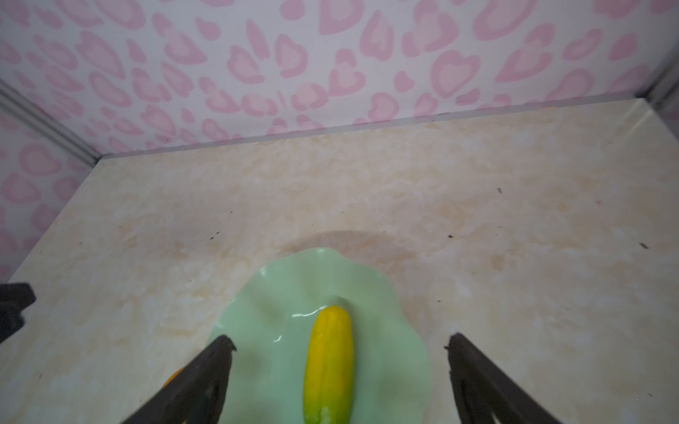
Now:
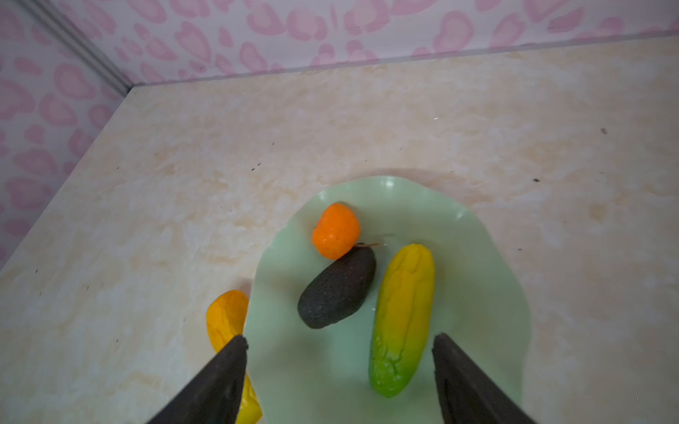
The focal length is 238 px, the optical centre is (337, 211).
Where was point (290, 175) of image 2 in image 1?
[246, 242]
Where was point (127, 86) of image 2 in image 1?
[95, 157]
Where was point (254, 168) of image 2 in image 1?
[213, 236]
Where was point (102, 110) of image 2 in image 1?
[68, 182]
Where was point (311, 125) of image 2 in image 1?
[266, 192]
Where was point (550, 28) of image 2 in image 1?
[457, 102]
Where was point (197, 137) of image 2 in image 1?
[161, 207]
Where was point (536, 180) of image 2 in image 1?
[450, 236]
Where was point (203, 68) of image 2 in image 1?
[169, 139]
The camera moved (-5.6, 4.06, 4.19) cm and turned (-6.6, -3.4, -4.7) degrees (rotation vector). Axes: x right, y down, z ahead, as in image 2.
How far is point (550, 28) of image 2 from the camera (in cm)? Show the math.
Same point in image 1: (457, 102)
Lens distortion: small, but non-square pixels can throw off triangulation
Depth ≈ 35.1 cm
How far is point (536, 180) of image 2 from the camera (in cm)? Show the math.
Same point in image 1: (450, 236)
Lens distortion: small
Corrected for the turn = (450, 236) rotated by (6.6, 3.4, 4.7) degrees = (465, 219)
Shift in x = 465 - 536 = -71 px
Pixels from centre = 465 - 337 = 128 px
Depth = (focal length · move right - pixels from centre · move ahead) / shift = (238 · (-5.6) - 128 · 4.19) / (-71) = (-1332.8 - 536.32) / (-71) = -1869.12 / (-71) = 26.3 cm
